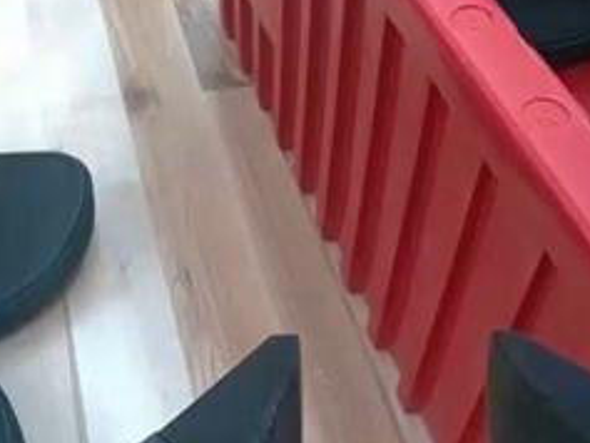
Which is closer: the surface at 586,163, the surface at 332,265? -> the surface at 586,163
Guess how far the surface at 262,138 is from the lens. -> ~16.9 inches
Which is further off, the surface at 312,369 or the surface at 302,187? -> the surface at 302,187
